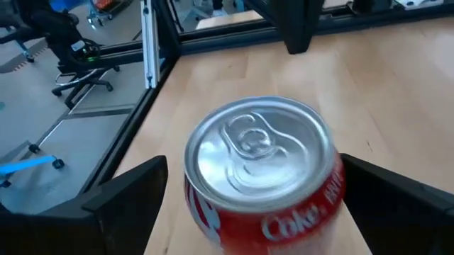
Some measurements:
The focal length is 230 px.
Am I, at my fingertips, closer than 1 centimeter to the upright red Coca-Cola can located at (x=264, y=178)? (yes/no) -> no
